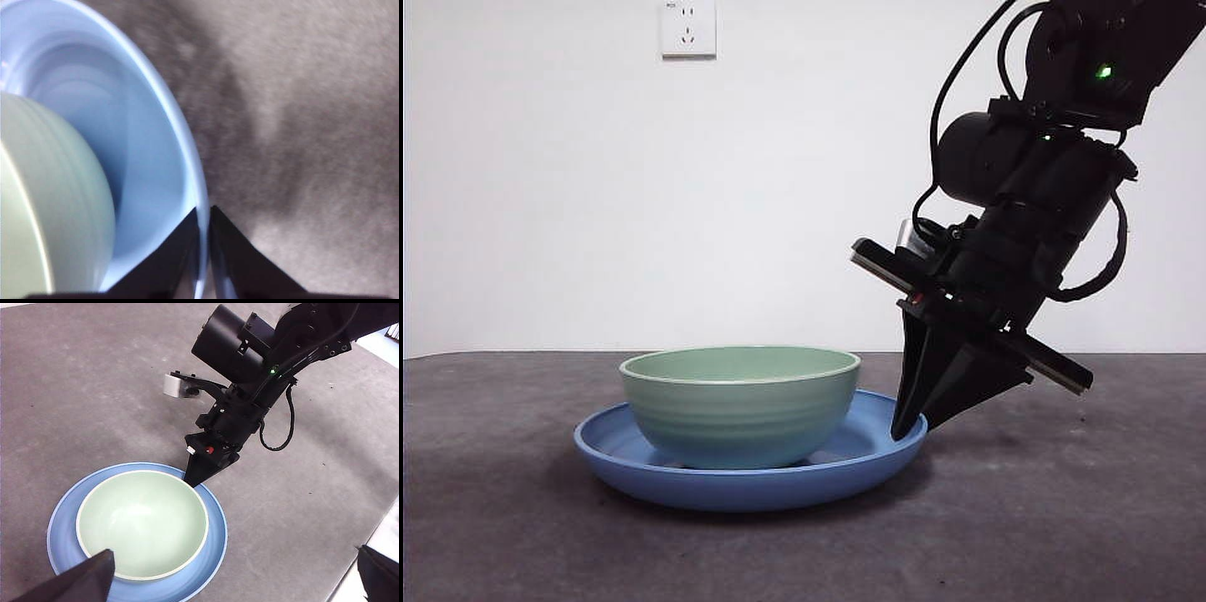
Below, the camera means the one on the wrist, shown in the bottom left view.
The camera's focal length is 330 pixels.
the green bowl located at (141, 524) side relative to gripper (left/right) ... Left
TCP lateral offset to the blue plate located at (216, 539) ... Left by 27 mm
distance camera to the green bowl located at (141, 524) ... 414 mm
